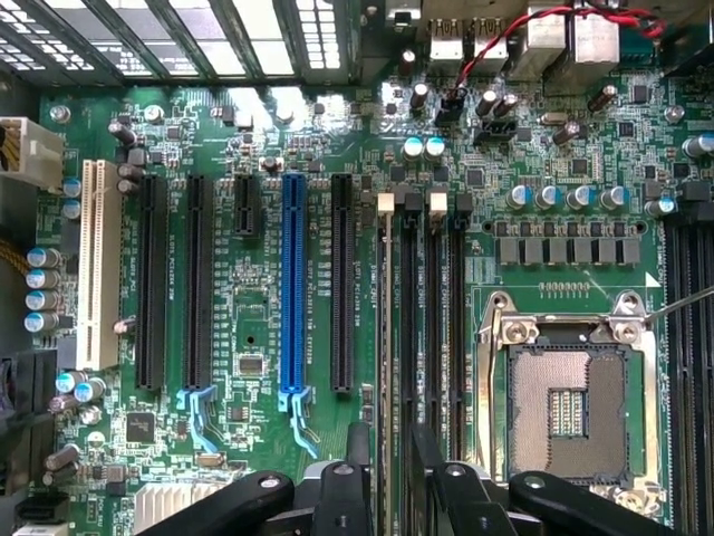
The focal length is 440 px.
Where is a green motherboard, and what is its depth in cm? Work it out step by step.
Location: (425, 246)
Opposite edges: (116, 316), (664, 296)
Apparent size = sqrt((664 - 116)**2 + (316 - 296)**2) = 548 px
Actual size ~ 23.8 cm
Distance from the camera = focal length * actual size / apparent size = 440 * 23.8 / 548 = 19.1 cm
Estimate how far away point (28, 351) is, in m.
0.180
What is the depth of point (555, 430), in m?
0.185
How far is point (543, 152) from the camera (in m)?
0.192
